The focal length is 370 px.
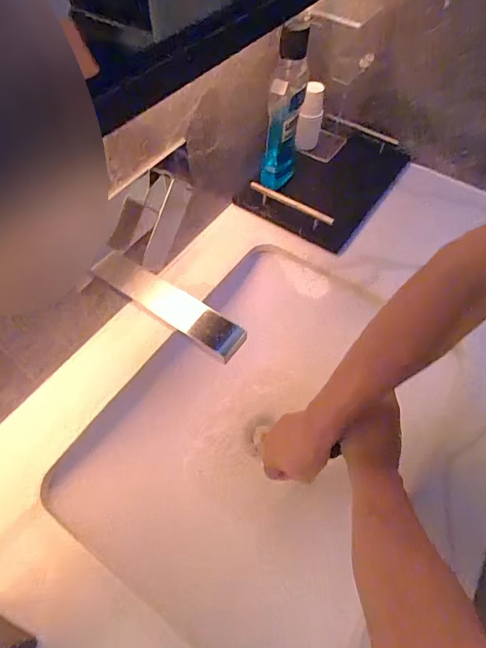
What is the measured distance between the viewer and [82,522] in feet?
1.322

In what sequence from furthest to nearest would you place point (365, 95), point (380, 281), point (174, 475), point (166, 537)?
1. point (365, 95)
2. point (380, 281)
3. point (174, 475)
4. point (166, 537)

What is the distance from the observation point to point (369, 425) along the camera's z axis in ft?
1.204

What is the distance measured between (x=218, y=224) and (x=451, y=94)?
1.403 ft

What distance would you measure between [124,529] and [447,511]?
36.1 centimetres

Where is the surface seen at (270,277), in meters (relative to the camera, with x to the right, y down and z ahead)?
(0.046, -0.076, 0.619)

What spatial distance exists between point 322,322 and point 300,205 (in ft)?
0.625

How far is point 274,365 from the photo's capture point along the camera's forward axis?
2.036 ft

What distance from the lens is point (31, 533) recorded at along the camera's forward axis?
381 mm

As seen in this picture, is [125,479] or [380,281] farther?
[380,281]

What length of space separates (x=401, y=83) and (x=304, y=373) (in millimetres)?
520

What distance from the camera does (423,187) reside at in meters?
0.708

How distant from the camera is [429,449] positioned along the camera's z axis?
448 millimetres

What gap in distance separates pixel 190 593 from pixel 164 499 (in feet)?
0.363

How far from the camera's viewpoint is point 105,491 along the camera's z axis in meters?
0.445

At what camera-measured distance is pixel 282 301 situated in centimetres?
62.4

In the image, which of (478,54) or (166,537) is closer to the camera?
(166,537)

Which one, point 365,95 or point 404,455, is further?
point 365,95

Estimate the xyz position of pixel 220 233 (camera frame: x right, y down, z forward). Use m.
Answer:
(-0.036, -0.146, 0.601)

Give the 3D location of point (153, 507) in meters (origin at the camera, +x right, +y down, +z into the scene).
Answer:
(-0.112, 0.228, 0.464)

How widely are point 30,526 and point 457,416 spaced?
1.618 feet

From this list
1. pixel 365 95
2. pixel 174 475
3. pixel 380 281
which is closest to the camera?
pixel 174 475

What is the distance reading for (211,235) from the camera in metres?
0.596
